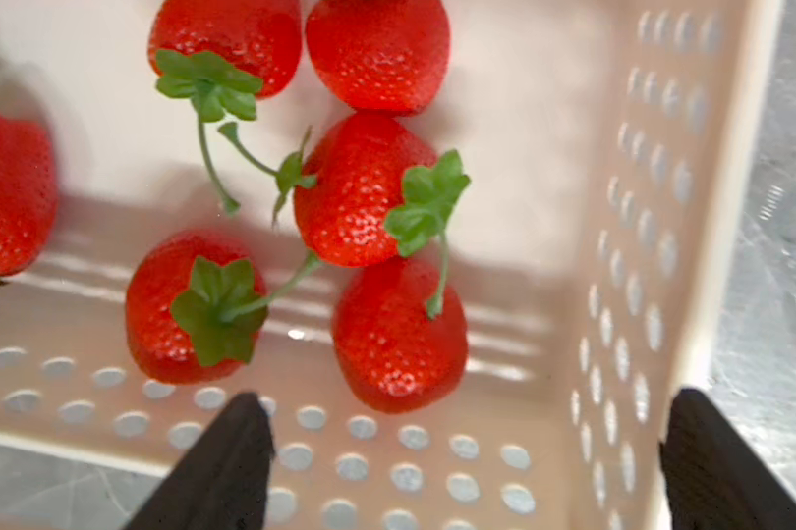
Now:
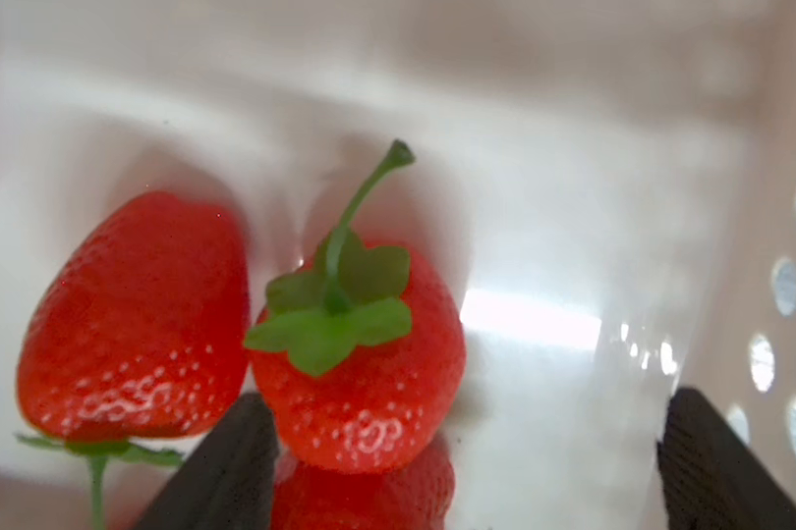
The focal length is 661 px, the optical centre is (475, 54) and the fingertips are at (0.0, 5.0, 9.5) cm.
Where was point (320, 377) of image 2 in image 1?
[352, 7]
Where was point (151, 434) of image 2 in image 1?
[240, 67]
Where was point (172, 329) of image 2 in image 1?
[252, 20]
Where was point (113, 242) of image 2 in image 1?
out of view
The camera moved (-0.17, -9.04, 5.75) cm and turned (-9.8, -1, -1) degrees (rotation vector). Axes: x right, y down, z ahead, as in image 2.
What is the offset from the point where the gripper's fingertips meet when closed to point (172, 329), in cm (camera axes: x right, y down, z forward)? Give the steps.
Same point in image 1: (252, 20)
Lens distortion: small
Without the rotation = (252, 20) rotated by (9.8, 1, 1) degrees = (261, -99)
Parallax in y = -99 − 329 = -428 px
Pixels from centre = -99 − 54 = -153 px
Depth = (focal length × move down − pixels from centre × move ahead) ÷ parallax = (661 × (-9.04) − (-153) × 5.75) ÷ (-428) = (-5975.44 − (-879.75)) ÷ (-428) = -5095.69 ÷ (-428) = 11.9 cm
Right of the camera ≈ -5.5 cm
Down from the camera ≈ 4.6 cm
From the fingertips = (right, down, depth) − fingertips = (-5.5, 4.6, 11.9) − (0.0, 5.0, 9.5) = (-5.5, -0.4, 2.4) cm
If I closed now, would that point be between the fingertips? no
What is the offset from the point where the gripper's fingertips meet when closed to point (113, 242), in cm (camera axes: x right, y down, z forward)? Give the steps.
Same point in image 1: out of view, so can't triangulate
Depth by eye ≈ 12.8 cm
Right of the camera ≈ -7.0 cm
Down from the camera ≈ 3.4 cm
From the fingertips = (right, down, depth) − fingertips = (-7.0, 3.4, 12.8) − (0.0, 5.0, 9.5) = (-7.0, -1.6, 3.3) cm
If I closed now, would that point be between the fingertips? no
